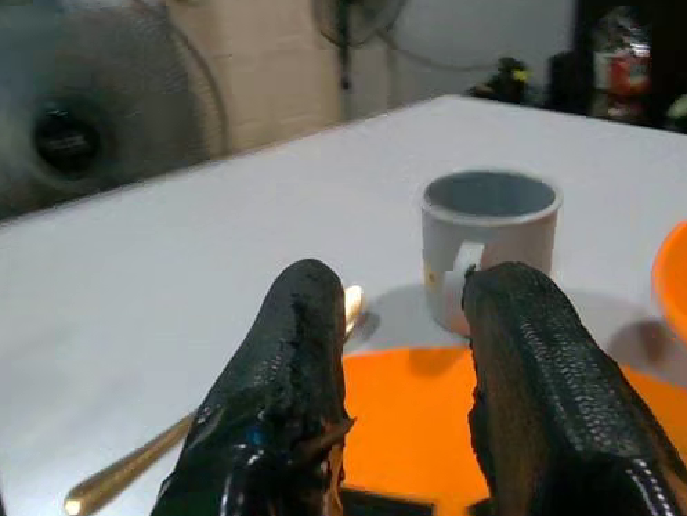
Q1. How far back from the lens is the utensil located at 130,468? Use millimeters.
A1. 281 millimeters.

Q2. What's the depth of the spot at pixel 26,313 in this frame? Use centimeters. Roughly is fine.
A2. 43 centimeters.

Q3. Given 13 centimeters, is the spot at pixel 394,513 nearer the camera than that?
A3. No.

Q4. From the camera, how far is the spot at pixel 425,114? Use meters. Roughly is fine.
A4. 0.82 meters.

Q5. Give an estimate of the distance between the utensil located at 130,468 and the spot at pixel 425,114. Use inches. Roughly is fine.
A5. 26 inches.

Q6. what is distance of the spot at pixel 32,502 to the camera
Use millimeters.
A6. 272 millimeters.

